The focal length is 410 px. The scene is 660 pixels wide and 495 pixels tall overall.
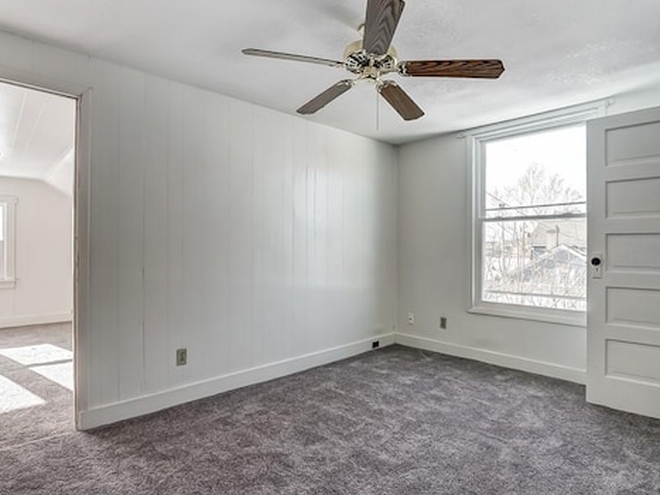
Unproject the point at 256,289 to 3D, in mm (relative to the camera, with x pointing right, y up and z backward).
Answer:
(-622, -355, -3517)

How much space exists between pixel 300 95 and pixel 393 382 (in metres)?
2.45

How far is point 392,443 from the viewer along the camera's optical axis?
239 cm

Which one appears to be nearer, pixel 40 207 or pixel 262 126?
pixel 262 126

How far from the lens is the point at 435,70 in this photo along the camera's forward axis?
78.5 inches

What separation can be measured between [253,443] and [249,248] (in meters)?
1.57

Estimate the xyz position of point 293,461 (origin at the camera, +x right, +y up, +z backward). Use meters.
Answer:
(-0.19, -1.13, -2.18)

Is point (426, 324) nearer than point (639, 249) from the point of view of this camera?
No

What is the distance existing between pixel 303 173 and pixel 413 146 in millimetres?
1508

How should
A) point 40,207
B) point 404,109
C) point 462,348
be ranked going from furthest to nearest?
point 40,207
point 462,348
point 404,109

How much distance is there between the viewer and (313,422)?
8.80 ft

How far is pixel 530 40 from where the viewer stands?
2.34 m

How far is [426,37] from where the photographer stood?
7.61 ft

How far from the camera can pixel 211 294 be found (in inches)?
127

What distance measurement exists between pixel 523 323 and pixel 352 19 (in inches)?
119

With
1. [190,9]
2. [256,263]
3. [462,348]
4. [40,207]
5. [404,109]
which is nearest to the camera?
[190,9]

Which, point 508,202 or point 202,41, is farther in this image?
point 508,202

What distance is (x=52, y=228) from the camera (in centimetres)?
659

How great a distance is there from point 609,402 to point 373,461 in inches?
75.1

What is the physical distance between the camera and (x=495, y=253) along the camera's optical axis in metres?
4.07

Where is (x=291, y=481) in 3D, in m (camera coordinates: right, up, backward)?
(-0.18, -1.13, -2.00)

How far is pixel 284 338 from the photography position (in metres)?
3.72

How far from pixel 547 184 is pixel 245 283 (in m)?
2.83
